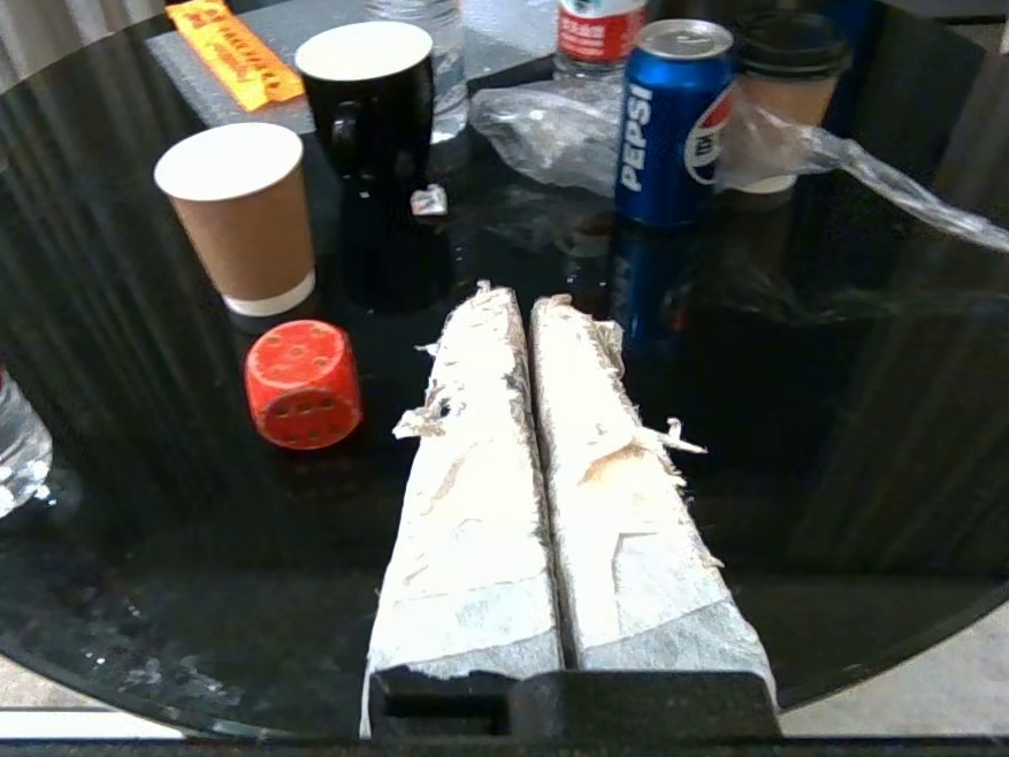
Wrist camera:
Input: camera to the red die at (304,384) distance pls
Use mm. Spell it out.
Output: Three hundred forty-nine millimetres.
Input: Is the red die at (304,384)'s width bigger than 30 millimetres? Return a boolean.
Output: True
